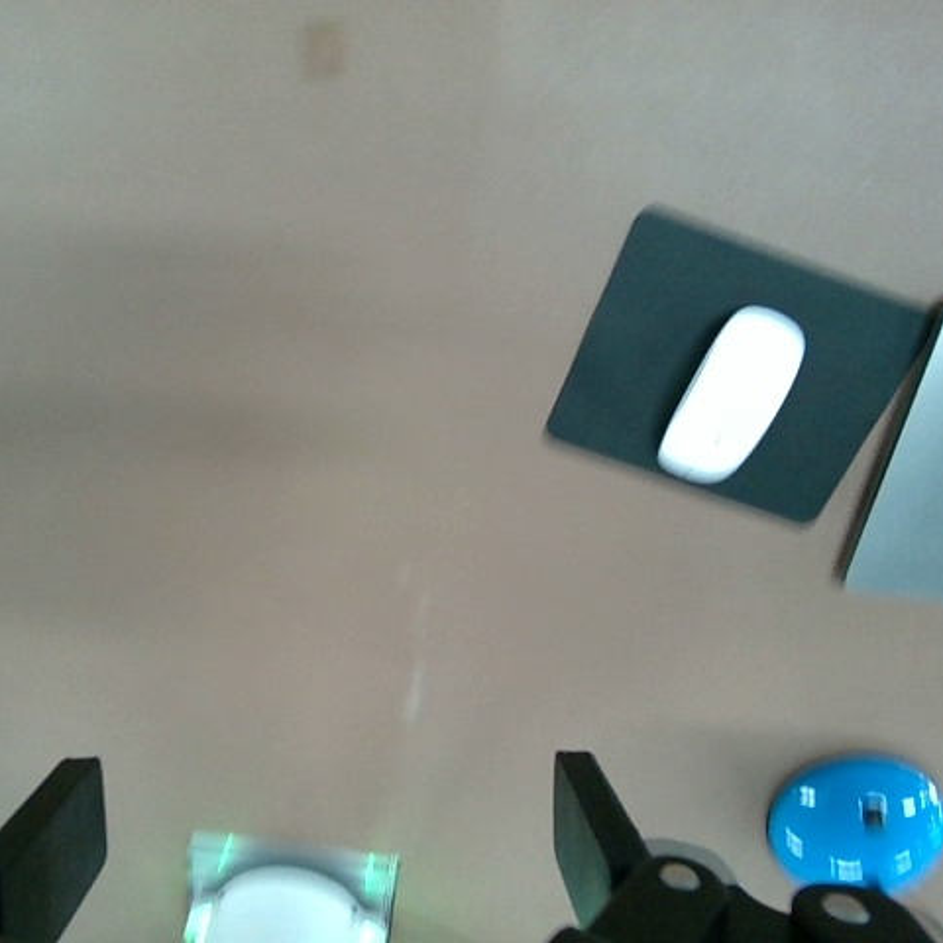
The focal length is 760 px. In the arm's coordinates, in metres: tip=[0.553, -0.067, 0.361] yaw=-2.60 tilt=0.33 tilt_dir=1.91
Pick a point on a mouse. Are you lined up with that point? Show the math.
Mouse: pixel (743, 378)
Going straight down, the gripper lands at: (401, 348)
Error right in the image ≈ 0.216 m
Error up in the image ≈ -0.013 m
Image right, in the arm's axes = (cos(yaw), sin(yaw)) = (cos(-2.60), sin(-2.60)) = (-0.857, -0.516)
Image up, in the arm's axes = (-sin(yaw), cos(yaw)) = (0.516, -0.857)
Move = error right × image right + error up × image up = 0.216 × (-0.857, -0.516) + (-0.013) × (0.516, -0.857) = (-0.192, -0.100) m
Target = tip + move = (0.553, -0.067) + (-0.192, -0.100) = (0.361, -0.167) m
Length of the move = √((-0.192)² + (-0.100)²) = 0.216 m
Lined up (within 0.02 m)? 0.216 ≥ 0.02, so no
